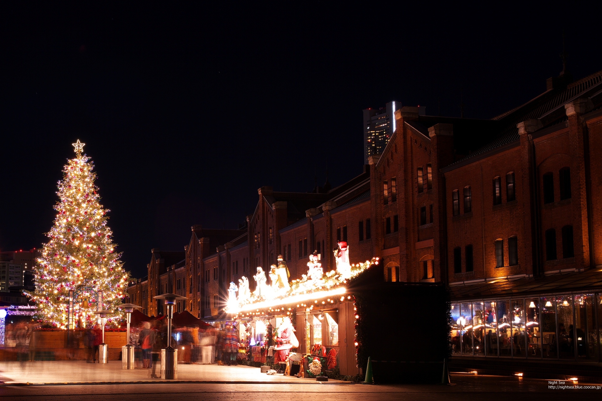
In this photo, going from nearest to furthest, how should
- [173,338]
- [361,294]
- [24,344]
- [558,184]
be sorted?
1. [361,294]
2. [558,184]
3. [24,344]
4. [173,338]

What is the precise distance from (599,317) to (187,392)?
49.5 feet

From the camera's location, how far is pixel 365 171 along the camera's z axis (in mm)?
67438

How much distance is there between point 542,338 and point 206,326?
1971cm

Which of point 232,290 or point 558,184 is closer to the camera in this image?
point 558,184

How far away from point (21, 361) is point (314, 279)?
14.4 meters

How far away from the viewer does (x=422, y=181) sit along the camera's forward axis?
41.4 meters

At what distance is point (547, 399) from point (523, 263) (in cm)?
1621

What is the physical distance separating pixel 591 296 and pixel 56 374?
62.7 ft

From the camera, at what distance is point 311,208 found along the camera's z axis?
5825 centimetres

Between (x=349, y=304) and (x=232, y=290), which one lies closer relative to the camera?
(x=349, y=304)

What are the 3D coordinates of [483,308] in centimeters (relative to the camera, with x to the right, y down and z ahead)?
(807, 477, 3288)

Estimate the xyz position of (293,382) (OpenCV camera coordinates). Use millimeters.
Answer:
(-250, 5685, 23203)

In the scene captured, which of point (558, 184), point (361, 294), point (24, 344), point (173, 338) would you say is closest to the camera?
point (361, 294)

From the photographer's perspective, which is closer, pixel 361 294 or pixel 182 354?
pixel 361 294

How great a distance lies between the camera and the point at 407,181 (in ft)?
139

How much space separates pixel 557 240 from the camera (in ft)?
101

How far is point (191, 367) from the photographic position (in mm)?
34312

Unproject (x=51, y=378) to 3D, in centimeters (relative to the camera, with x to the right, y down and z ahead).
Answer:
(-805, 575, 2397)

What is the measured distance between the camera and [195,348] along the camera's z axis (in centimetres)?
3916

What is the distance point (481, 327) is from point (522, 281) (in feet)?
9.42

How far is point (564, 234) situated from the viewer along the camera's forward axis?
101 ft

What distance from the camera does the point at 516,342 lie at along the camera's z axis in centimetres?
3056
